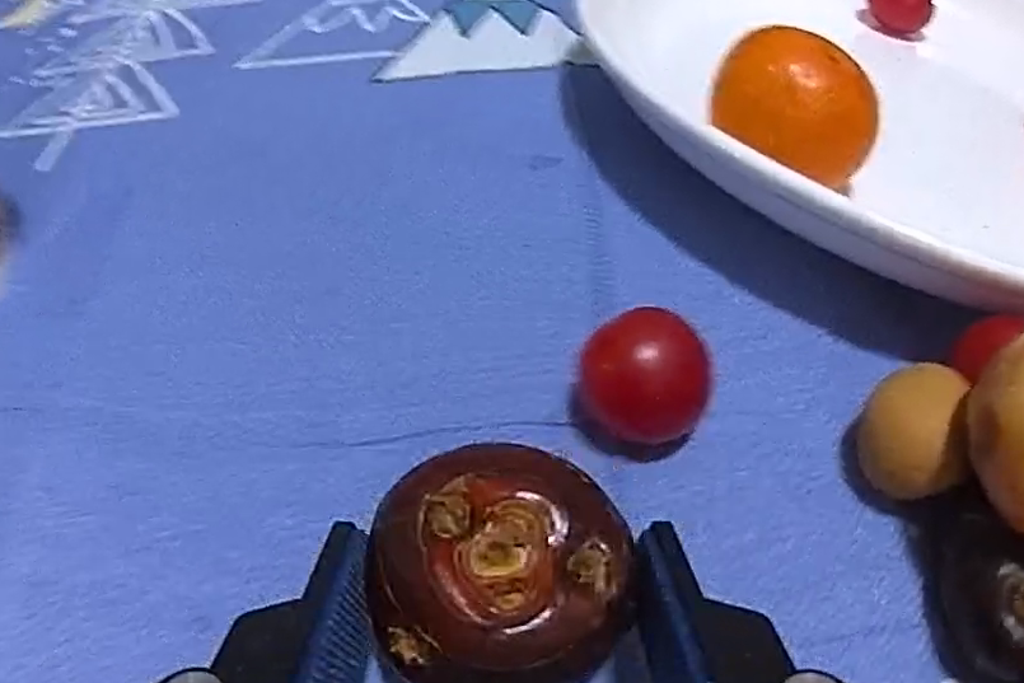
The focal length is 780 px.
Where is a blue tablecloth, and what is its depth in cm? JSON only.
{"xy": [258, 304], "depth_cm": 19.4}
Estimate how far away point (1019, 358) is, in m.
0.12
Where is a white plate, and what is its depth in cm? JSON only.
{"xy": [646, 24], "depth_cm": 25.9}
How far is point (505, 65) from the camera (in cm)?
27.8
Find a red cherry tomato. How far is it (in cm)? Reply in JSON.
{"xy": [643, 374], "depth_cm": 14.8}
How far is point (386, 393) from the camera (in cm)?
17.3
